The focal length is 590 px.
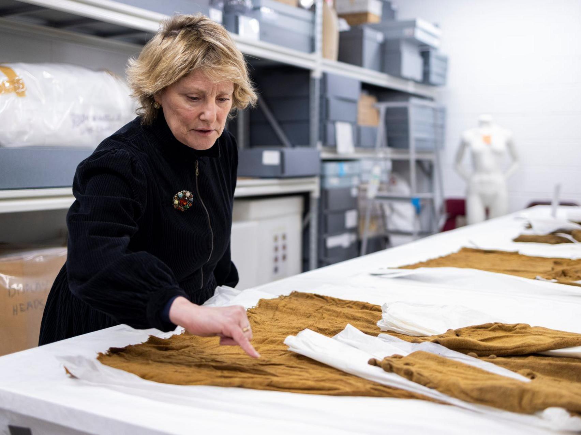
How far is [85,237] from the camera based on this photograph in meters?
0.85

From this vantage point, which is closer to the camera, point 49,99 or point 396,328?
point 396,328

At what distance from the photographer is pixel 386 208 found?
177 inches

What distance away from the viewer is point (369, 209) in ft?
13.1

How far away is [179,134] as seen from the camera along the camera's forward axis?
111 centimetres

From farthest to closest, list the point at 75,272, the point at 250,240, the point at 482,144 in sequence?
the point at 482,144 → the point at 250,240 → the point at 75,272

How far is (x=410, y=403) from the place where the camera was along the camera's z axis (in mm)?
698

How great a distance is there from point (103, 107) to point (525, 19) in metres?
4.08

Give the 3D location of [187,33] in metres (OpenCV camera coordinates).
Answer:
(-0.18, -0.32, 1.04)

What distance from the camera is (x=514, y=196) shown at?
16.7ft

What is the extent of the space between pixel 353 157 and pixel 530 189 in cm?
186

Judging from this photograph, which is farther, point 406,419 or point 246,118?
point 246,118

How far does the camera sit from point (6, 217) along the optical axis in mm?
2295

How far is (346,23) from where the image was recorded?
436cm

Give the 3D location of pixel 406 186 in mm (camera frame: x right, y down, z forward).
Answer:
(979, -265, 4977)

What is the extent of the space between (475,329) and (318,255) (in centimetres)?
273

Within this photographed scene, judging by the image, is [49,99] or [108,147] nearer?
[108,147]

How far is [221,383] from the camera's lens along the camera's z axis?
2.47 feet

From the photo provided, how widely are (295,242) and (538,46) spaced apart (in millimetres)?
2934

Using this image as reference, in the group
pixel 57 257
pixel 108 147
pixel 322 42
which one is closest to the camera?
pixel 108 147

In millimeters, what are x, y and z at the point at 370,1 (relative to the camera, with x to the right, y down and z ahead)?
(588, -1596, 4374)

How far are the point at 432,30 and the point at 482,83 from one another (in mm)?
930

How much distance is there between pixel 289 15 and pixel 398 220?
1890 mm
